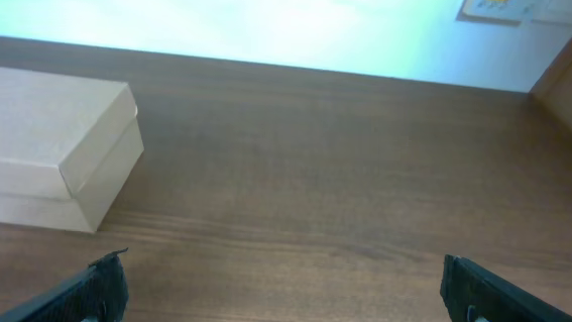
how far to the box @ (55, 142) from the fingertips 274 millimeters
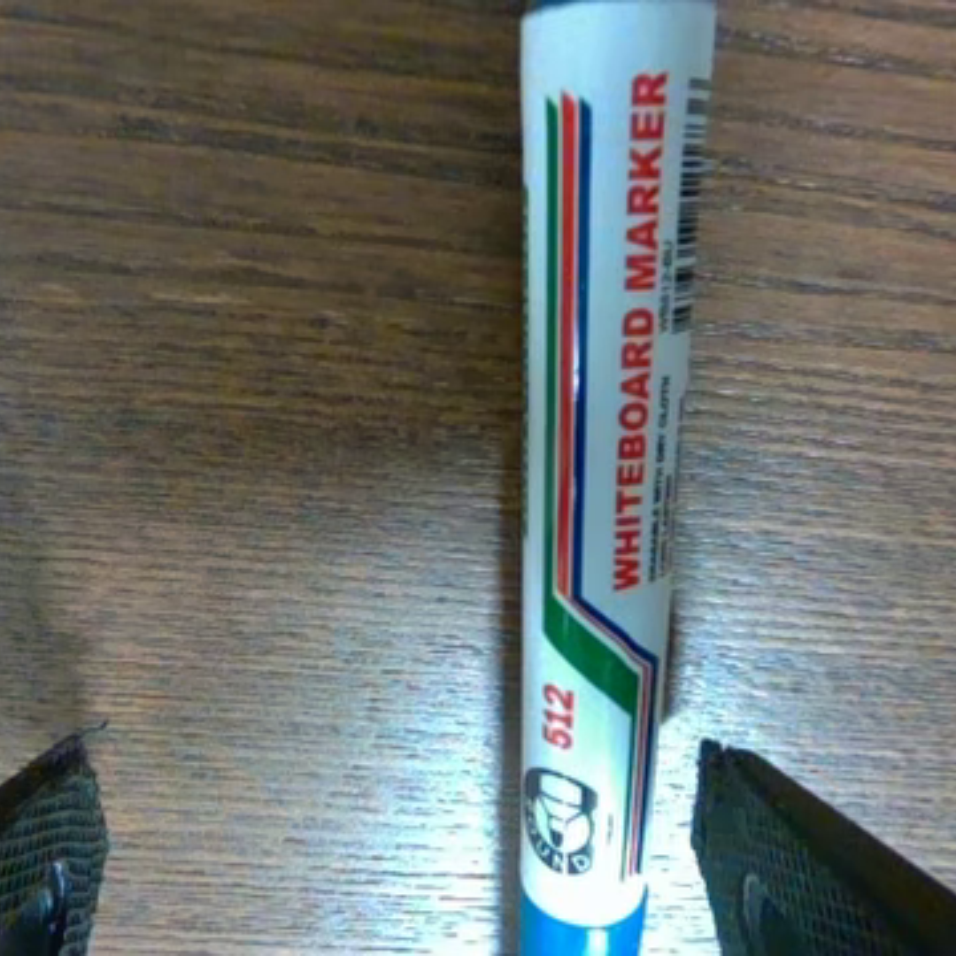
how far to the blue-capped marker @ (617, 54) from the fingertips 75 millimeters
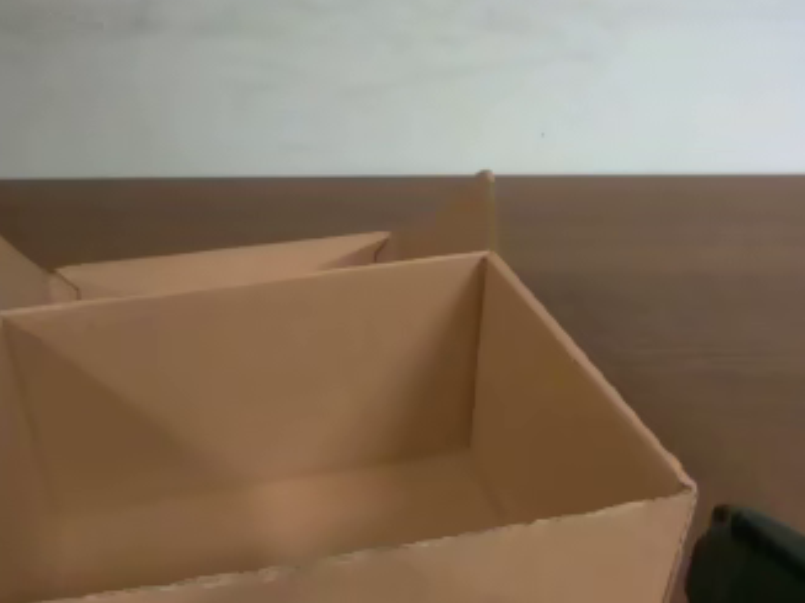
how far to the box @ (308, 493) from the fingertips 253 millimeters
